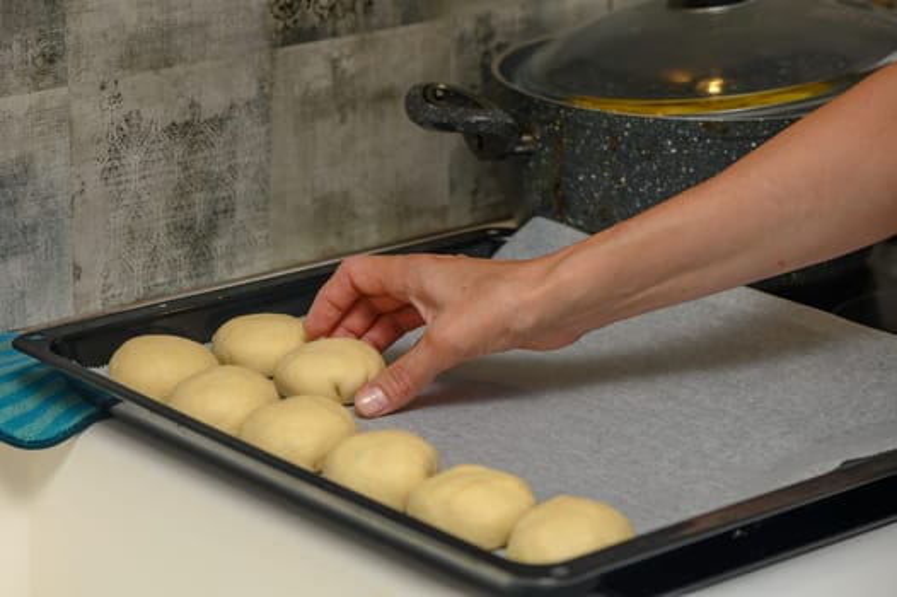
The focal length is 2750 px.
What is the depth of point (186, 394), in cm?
156.0
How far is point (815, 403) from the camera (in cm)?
158.9
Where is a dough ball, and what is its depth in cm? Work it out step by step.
Position in the image: (473, 504)
Edges: (408, 500), (532, 505)
Apparent span = sqrt((532 - 408)^2 + (505 - 500)^2) = 124 px
Real span ≈ 6.5 cm
Distance from the camera = focal length * real span / apparent span = 2750 * 6.5 / 124 = 144.2 cm
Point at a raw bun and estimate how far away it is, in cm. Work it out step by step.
Position in the image: (567, 531)
Edges: (509, 543), (626, 519)
Apparent span = sqrt((626 - 509)^2 + (543 - 519)^2) = 119 px
Real span ≈ 6.1 cm
Distance from the camera = focal length * real span / apparent span = 2750 * 6.1 / 119 = 141.0 cm
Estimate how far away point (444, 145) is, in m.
1.923
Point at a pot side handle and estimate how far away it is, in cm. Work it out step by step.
Position in the image: (468, 120)
Edges: (408, 92), (532, 149)
Apparent span = sqrt((532 - 408)^2 + (149 - 92)^2) = 136 px
Real span ≈ 8.8 cm
Distance from the camera = focal length * real span / apparent span = 2750 * 8.8 / 136 = 177.9 cm
